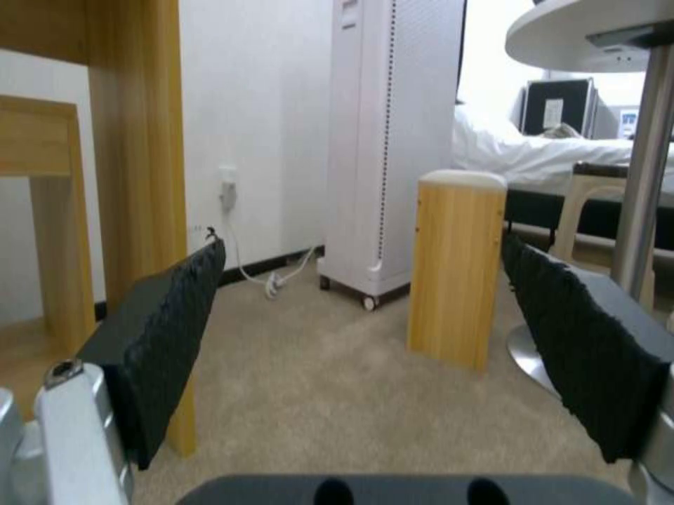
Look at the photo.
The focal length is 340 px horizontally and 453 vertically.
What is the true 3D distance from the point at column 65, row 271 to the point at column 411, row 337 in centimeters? Estimated: 86.7 centimetres.
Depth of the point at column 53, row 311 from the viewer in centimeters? Roughly 78.1 centimetres.
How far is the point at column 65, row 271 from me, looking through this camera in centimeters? It's about 66.7 centimetres away.
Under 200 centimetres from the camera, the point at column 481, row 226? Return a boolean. True
